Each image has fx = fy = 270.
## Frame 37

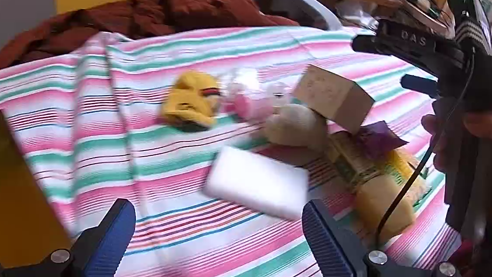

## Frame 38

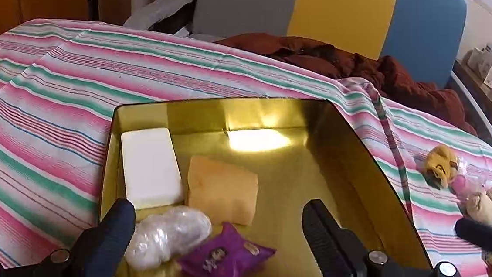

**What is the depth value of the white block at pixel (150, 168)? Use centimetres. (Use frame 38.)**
26.6 cm

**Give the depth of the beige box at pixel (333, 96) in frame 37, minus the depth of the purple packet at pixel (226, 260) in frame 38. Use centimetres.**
9.9 cm

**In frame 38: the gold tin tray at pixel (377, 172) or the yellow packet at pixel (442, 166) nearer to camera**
the gold tin tray

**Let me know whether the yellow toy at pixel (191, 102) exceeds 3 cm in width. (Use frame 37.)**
yes

